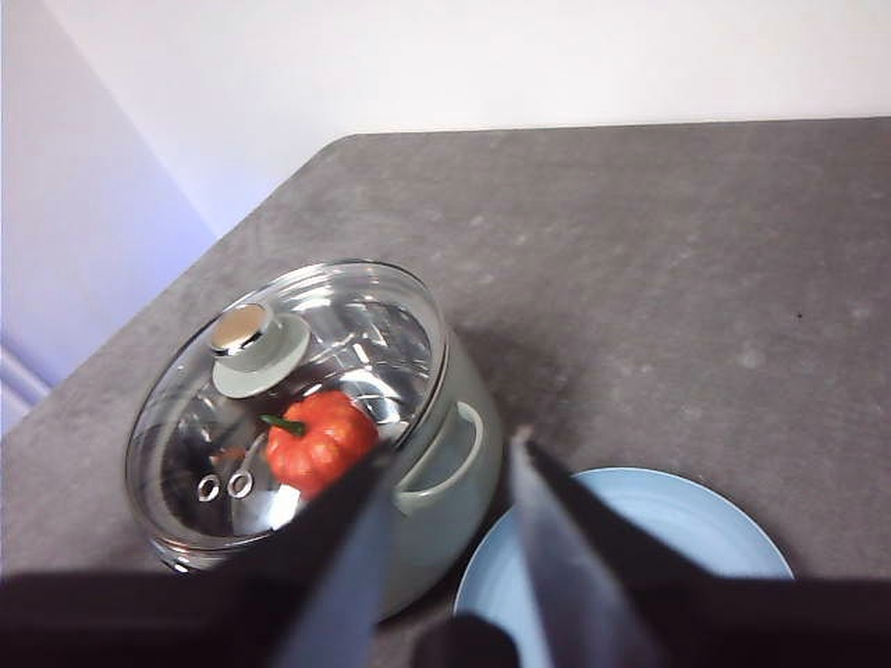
To reach the lid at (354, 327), the hand has to go left.
The blue plate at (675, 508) lies roughly 31.8 centimetres from the fingertips.
The approach-axis offset between the TCP and the lid is 36.7 centimetres.
